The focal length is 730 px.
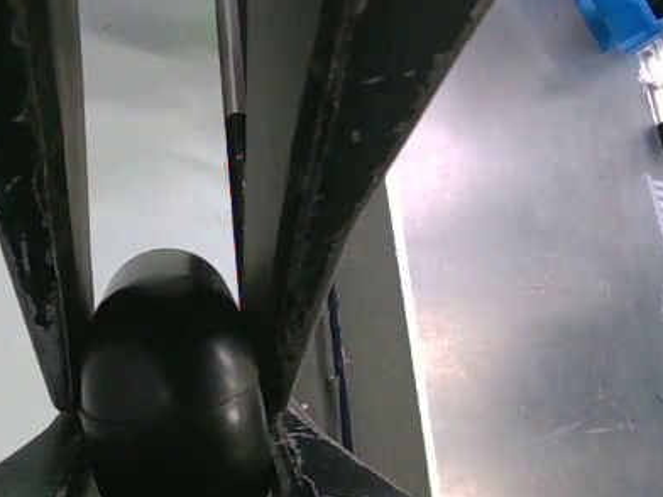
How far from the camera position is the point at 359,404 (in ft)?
1.45

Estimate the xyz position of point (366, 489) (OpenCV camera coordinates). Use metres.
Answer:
(0.004, 0.029, 0.088)

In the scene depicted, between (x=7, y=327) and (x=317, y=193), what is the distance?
288 millimetres

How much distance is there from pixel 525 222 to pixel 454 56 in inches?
21.63

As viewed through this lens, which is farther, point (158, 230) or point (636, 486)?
point (636, 486)

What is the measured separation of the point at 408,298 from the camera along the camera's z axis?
19.61 inches

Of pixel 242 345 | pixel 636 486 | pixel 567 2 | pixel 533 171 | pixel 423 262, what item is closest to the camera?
pixel 242 345

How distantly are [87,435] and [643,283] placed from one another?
66.5 centimetres

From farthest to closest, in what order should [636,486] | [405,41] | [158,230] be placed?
[636,486], [158,230], [405,41]

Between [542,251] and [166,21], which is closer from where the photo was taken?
[166,21]

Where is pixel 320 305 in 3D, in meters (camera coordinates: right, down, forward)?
(-0.002, 0.008, 0.100)

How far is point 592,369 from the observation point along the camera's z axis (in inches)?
23.54

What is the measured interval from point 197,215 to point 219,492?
340 millimetres

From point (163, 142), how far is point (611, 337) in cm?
40.2

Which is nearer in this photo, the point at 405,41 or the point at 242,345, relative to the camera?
the point at 405,41

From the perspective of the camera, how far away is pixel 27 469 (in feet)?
0.29

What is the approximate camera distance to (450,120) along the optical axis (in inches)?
23.42

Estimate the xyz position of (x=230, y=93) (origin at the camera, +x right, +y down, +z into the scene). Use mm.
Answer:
(-65, -97, 463)

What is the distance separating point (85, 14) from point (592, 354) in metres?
0.45

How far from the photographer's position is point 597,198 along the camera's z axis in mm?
687

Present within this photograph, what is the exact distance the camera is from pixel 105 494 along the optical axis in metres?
0.09

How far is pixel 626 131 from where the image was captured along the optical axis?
76.2 cm

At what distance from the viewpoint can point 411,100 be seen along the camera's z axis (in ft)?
0.26
